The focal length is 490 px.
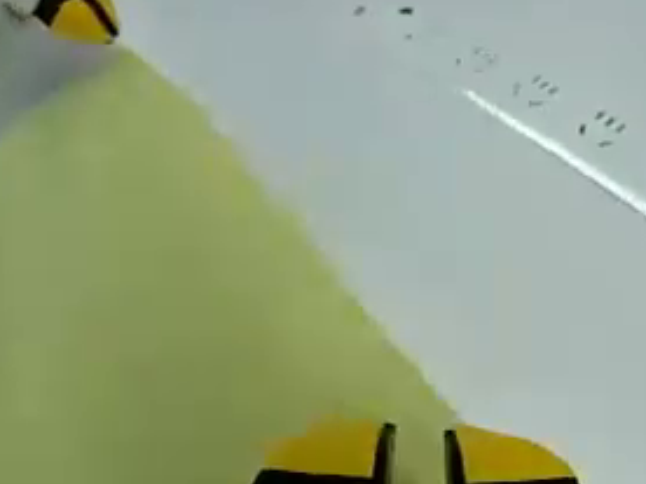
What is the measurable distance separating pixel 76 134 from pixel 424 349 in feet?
0.909

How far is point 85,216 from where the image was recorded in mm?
255

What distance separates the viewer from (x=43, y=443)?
0.592 ft

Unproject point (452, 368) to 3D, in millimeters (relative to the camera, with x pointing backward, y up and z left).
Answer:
(-161, -44, -43)

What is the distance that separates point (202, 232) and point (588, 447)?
180 mm

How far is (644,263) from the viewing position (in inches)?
6.29

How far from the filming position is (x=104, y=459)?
17.0cm

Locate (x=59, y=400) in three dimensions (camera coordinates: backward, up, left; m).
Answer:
(-0.191, -0.071, 0.119)

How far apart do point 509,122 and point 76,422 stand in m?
0.239

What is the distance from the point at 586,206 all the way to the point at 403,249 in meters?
0.078

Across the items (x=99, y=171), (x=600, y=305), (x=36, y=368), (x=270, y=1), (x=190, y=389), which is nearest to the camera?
(x=600, y=305)

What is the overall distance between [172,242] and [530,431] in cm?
17.1

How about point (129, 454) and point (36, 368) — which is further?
point (36, 368)

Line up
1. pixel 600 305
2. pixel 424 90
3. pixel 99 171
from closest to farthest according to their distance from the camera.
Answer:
pixel 600 305
pixel 424 90
pixel 99 171

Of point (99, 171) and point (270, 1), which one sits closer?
point (99, 171)

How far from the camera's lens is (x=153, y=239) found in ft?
0.755

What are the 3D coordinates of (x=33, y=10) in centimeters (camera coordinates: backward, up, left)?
(-29.5, 16.2, 22.5)

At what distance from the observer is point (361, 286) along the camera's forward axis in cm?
18.9

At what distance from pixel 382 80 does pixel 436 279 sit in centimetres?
12.9

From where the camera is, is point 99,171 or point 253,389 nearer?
point 253,389

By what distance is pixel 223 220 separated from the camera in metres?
0.225

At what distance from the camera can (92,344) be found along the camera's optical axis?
0.204 m

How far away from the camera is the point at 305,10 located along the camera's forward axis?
333 mm
